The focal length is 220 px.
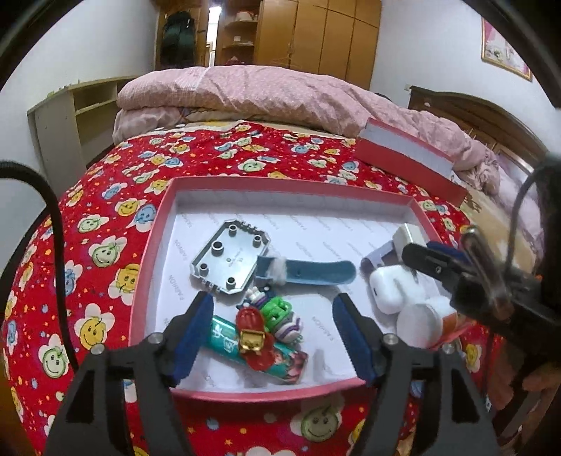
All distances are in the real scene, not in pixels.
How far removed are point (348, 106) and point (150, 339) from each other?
32.13 inches

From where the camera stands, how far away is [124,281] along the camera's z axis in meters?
0.144

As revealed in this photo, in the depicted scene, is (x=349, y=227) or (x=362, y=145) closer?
(x=349, y=227)

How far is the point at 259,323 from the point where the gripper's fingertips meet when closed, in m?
0.019

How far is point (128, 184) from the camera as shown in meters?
0.246

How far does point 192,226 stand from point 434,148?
611 mm

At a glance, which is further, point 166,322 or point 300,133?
point 300,133

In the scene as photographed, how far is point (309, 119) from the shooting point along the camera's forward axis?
2.018ft

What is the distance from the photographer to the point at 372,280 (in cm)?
16.8

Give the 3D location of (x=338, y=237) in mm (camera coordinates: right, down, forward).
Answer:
(68, -2, 210)

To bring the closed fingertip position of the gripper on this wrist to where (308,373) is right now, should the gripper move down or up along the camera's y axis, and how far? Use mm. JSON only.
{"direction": "down", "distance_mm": 57}

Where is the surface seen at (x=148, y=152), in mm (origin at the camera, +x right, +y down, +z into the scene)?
(-242, -172, 346)

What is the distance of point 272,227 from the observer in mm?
205

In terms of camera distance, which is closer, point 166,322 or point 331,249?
point 166,322

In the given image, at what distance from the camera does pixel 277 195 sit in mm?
214

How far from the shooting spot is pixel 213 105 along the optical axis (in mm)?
562

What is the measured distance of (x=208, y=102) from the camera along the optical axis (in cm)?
55.3

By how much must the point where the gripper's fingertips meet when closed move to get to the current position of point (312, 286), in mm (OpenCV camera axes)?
(33, 3, 39)

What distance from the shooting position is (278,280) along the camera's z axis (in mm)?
153

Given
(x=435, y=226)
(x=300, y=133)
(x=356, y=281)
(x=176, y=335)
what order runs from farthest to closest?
(x=300, y=133)
(x=435, y=226)
(x=356, y=281)
(x=176, y=335)

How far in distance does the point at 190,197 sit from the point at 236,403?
182mm

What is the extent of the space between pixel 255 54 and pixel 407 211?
2939mm

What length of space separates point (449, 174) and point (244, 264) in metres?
0.602

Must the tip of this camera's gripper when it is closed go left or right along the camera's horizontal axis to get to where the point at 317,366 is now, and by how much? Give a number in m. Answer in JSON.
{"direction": "right", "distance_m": 0.032}

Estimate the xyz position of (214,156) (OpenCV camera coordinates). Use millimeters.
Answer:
(-97, -140, 336)

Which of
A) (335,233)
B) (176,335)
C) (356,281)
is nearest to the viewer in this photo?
(176,335)

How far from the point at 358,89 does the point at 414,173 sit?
0.568 metres
